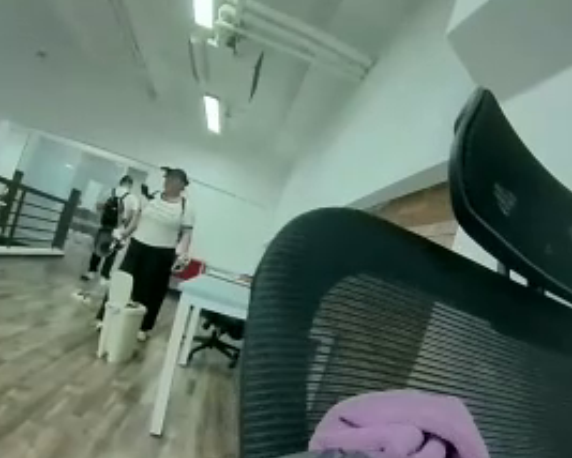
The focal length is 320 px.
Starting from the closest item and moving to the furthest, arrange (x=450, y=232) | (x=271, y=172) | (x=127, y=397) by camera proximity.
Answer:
(x=450, y=232)
(x=127, y=397)
(x=271, y=172)

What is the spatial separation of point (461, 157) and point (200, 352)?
10.944 feet

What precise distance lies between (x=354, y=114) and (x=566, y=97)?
213.4cm

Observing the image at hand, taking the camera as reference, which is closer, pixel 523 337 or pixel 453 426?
pixel 453 426

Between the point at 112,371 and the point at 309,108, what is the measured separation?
135.39 inches

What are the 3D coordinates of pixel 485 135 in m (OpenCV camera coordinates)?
(0.132, -0.069, 0.196)

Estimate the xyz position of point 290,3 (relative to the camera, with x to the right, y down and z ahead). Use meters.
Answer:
(-0.014, -2.091, 2.791)

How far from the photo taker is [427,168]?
1.091 metres

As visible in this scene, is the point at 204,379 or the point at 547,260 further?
the point at 204,379

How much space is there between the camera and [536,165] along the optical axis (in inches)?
8.99

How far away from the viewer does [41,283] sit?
341.9 centimetres

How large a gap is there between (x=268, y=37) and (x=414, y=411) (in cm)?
324.8

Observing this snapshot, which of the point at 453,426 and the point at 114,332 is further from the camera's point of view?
the point at 114,332

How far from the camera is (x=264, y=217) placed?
4.746m

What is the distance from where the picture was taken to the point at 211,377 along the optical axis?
242.2 cm

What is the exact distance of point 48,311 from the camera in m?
2.654

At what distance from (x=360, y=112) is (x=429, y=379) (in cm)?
242.8

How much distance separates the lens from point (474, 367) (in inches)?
7.69

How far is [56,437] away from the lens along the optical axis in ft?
3.504

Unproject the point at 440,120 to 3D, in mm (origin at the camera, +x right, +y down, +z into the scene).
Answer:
(561, -426, 1126)

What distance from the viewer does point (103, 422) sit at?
1.319 m

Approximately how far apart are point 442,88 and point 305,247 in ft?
4.390

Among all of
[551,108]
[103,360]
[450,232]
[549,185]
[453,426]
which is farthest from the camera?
[103,360]
